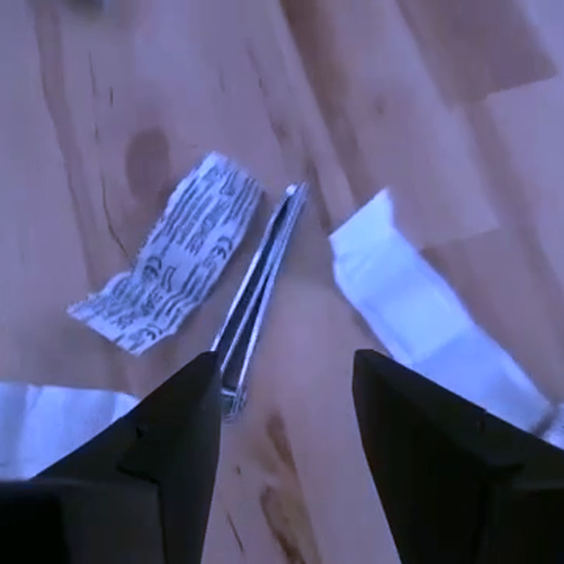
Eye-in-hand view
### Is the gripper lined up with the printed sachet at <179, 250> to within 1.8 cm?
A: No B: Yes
A

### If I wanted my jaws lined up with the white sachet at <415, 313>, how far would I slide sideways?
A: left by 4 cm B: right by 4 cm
B

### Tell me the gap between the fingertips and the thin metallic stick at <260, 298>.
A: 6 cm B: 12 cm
A

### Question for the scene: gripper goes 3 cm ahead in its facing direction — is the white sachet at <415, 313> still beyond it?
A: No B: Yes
B

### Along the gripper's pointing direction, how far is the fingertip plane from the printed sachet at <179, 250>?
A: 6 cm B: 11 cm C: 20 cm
A

